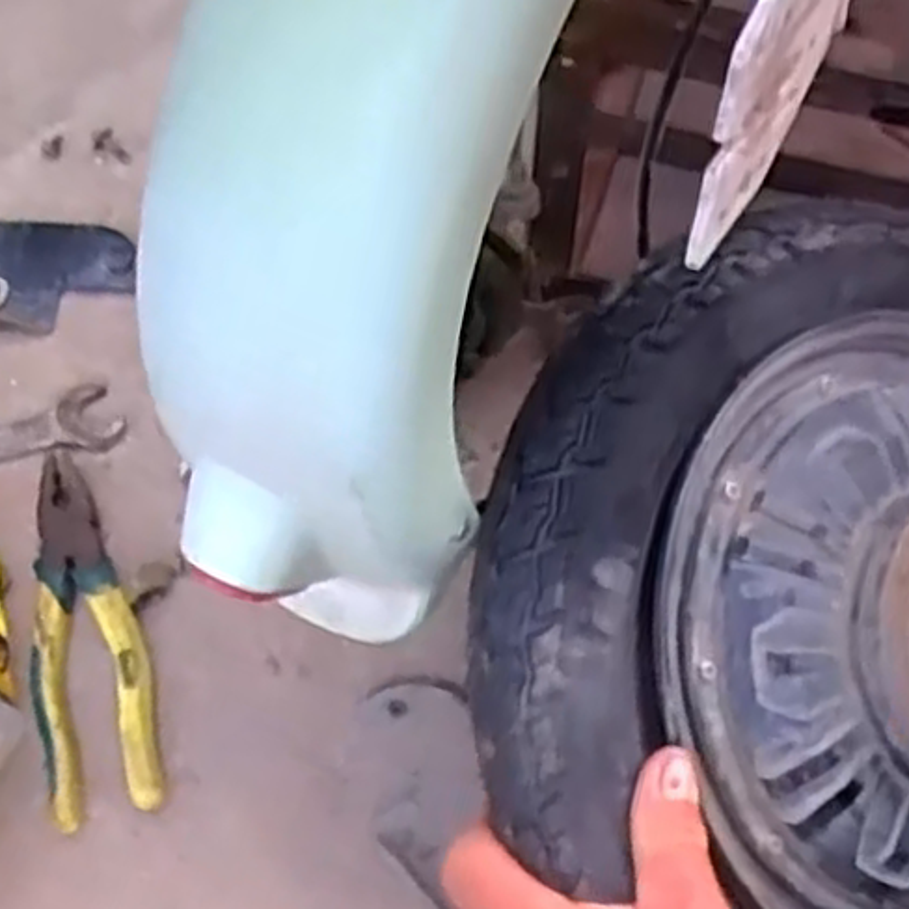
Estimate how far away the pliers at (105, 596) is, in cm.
62.6
